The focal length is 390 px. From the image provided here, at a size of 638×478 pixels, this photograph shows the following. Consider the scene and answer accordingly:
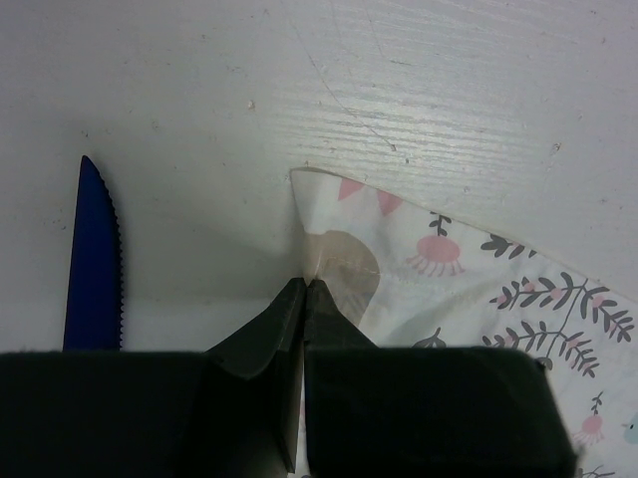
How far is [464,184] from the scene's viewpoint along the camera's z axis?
0.465ft

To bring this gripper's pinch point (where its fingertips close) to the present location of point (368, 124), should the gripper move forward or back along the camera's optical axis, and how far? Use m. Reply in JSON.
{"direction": "back", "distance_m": 0.019}

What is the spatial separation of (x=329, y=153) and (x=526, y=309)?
105mm

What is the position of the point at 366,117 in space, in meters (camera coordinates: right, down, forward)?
(0.015, -0.042, 0.129)

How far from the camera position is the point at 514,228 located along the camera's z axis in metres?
0.150

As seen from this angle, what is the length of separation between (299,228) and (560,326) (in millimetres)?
122

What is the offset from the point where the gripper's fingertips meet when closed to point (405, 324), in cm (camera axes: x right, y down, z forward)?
(3.9, 1.6, 0.6)

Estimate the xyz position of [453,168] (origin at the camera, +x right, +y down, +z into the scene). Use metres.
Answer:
(0.047, -0.027, 0.139)

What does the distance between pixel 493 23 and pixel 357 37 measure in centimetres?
4.6

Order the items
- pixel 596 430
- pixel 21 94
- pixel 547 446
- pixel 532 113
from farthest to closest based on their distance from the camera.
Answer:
pixel 596 430, pixel 532 113, pixel 21 94, pixel 547 446

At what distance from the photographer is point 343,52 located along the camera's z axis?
12.2 cm

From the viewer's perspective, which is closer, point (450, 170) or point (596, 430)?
point (450, 170)

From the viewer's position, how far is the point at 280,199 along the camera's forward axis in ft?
0.441

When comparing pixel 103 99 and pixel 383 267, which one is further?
pixel 383 267

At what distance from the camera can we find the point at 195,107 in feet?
0.399

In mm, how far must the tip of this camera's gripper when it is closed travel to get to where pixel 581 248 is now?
113

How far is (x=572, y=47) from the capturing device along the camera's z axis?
132 mm

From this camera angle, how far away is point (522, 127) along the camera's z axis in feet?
0.453

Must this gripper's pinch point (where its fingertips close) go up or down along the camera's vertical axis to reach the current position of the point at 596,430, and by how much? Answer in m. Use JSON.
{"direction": "down", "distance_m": 0.076}

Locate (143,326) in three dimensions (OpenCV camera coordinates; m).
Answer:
(-0.067, 0.031, 0.144)

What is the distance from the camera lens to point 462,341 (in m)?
0.161

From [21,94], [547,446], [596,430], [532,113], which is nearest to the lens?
[547,446]

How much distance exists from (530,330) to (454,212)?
0.217ft

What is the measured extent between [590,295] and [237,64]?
167mm

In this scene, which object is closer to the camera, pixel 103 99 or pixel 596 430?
pixel 103 99

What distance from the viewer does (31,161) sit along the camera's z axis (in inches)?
4.75

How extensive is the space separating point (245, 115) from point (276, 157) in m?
0.017
